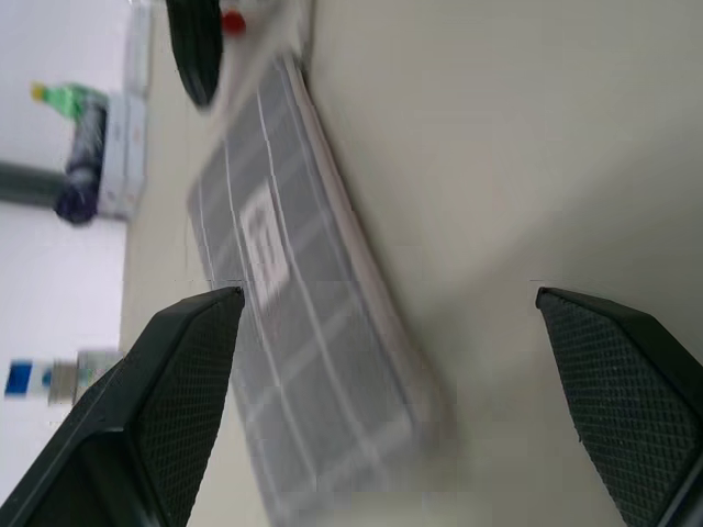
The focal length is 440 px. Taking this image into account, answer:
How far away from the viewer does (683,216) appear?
0.249 ft

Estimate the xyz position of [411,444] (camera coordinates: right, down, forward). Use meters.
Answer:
(0.016, 0.047, 0.115)

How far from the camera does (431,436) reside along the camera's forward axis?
114 millimetres

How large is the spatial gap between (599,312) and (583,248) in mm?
18

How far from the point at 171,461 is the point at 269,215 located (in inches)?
5.46

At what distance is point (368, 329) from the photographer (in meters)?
0.133

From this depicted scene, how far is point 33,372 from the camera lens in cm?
55.1

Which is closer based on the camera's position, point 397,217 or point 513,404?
point 513,404

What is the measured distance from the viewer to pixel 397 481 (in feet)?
0.401

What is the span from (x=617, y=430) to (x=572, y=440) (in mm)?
17

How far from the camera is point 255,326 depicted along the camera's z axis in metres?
0.193

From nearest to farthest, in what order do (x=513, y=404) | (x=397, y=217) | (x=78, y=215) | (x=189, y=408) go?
(x=189, y=408) → (x=513, y=404) → (x=397, y=217) → (x=78, y=215)

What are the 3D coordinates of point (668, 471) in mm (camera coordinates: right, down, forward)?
(45, 29, 61)

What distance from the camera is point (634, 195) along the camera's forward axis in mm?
83

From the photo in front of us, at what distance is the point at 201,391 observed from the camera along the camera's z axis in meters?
0.075

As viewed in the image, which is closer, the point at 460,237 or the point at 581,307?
the point at 581,307

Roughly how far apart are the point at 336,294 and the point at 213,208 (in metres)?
0.133

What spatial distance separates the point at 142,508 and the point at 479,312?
0.082m

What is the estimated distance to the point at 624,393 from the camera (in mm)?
69

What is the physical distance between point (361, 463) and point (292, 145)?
12.8 cm

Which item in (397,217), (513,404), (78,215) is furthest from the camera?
(78,215)

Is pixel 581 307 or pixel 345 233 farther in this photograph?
pixel 345 233

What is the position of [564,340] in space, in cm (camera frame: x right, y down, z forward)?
(4.3, 1.5, 8.8)
